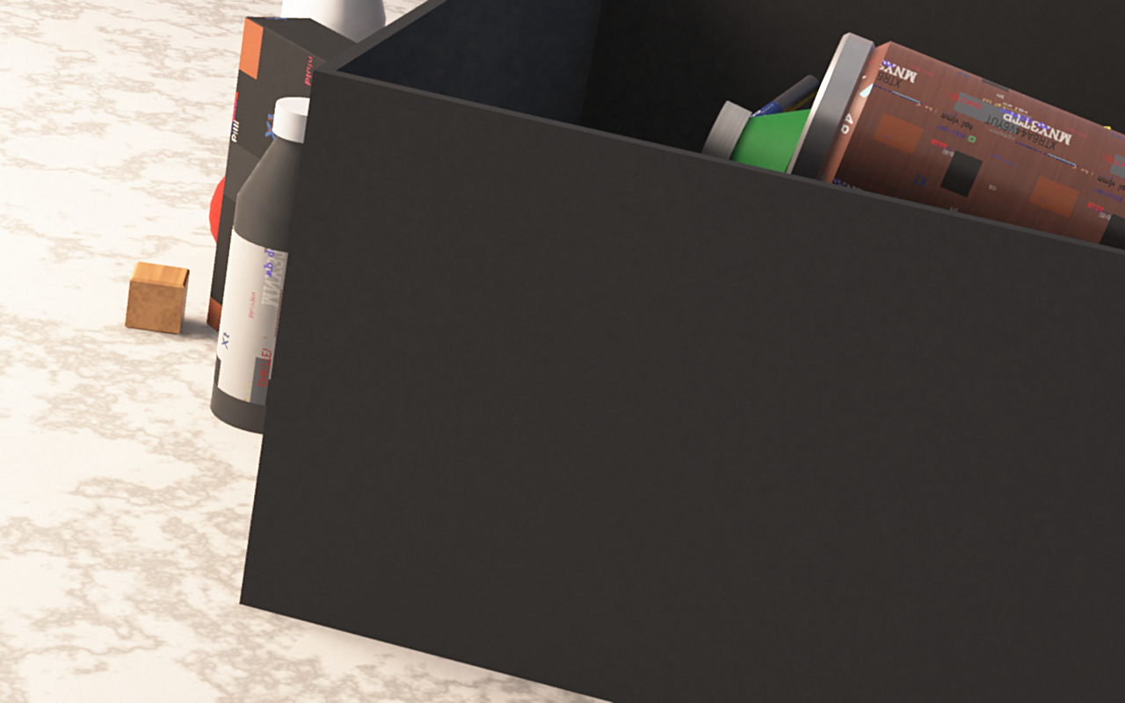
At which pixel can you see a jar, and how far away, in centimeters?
[961, 145], 91.3 centimeters

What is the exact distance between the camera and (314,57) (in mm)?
1028

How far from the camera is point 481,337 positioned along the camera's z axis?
80.3cm

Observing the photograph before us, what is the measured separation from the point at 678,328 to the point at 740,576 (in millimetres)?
100

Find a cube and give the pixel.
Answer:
(156, 298)

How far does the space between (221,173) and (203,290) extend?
0.717ft

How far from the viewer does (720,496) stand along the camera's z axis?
2.636 feet

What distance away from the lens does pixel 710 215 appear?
2.527 ft

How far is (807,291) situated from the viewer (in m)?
0.772

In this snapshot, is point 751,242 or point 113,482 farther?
point 113,482

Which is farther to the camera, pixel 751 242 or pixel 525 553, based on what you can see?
pixel 525 553

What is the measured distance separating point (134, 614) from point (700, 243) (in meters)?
0.265

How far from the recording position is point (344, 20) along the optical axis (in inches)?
48.24

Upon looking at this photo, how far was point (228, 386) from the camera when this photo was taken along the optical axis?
3.330 ft

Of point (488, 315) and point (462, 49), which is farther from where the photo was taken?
point (462, 49)

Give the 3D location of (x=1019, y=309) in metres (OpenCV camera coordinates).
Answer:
(0.160, -0.015, 0.758)

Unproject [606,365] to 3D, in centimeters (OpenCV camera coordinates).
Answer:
(1.6, 0.5, 79.6)

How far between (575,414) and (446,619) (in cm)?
10.3

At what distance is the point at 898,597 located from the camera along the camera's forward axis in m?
0.801
